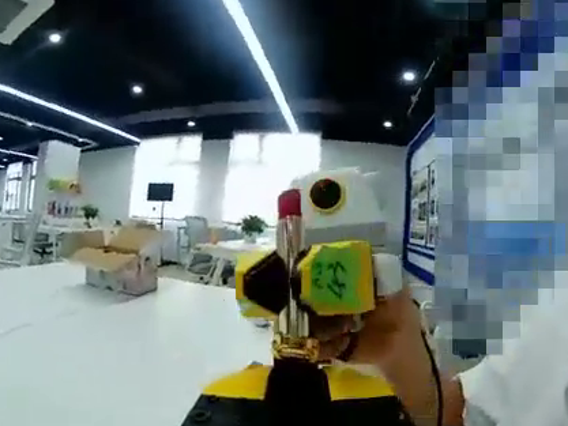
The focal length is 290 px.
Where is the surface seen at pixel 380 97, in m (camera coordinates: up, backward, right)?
(1.717, -3.809, 1.396)

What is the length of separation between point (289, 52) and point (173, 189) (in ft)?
11.388

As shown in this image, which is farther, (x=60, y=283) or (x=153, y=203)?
(x=153, y=203)

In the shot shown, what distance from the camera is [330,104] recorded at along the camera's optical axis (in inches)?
166.63

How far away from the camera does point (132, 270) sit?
75.4cm

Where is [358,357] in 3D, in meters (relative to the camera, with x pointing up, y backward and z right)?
(-0.111, -0.196, 0.057)

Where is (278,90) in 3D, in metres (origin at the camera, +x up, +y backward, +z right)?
(1.537, -3.374, -0.079)

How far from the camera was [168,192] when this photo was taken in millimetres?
5286

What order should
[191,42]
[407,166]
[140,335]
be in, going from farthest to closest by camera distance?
[407,166] → [191,42] → [140,335]

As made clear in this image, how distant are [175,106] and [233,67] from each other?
1.652m

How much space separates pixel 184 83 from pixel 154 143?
2.498 m

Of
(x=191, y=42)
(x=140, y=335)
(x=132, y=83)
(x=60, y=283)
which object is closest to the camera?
(x=140, y=335)

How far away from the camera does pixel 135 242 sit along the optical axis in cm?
85.1

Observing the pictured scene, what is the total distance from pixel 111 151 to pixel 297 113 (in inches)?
176.61

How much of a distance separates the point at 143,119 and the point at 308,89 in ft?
10.056

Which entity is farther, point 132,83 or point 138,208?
point 138,208

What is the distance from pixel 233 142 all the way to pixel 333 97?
2.285 m

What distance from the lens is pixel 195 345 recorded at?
0.499m

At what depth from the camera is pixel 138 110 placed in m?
4.521

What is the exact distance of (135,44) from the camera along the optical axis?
2.654 m

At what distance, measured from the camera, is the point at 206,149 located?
18.419ft

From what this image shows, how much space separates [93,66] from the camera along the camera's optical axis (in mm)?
2883

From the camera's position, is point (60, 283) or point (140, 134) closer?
point (60, 283)
